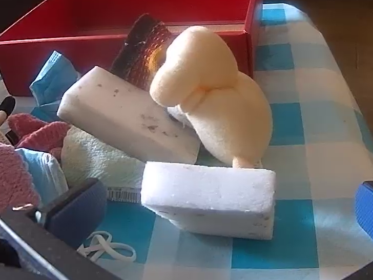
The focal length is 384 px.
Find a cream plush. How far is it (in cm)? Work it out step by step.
Pixel: (222, 97)
Endpoints: (167, 49), (268, 145)
Size in the image = sqrt((268 - 167)^2 + (145 - 49)^2) = 139 px
True size ≈ 9.2 cm
Distance from the camera = focal length * true size / size in the image = 384 * 9.2 / 139 = 25.4 cm
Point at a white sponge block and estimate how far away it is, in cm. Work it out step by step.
Pixel: (212, 200)
Endpoints: (140, 196), (274, 205)
Size in the image = sqrt((274 - 140)^2 + (205 - 196)^2) = 134 px
True size ≈ 5.8 cm
Distance from the camera = focal length * true size / size in the image = 384 * 5.8 / 134 = 16.6 cm
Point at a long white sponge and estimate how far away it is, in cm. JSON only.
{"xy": [125, 112], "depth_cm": 25.0}
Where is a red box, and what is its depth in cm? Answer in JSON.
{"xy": [23, 67], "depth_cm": 36.4}
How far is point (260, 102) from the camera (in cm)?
25.8
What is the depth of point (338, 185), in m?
0.27
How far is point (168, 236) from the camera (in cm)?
24.1
